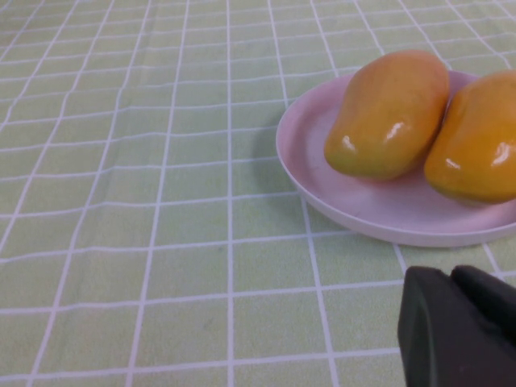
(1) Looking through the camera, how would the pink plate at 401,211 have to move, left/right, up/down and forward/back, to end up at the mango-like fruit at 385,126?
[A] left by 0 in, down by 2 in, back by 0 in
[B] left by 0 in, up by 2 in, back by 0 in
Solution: B
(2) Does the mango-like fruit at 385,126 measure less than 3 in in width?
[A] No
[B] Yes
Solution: B
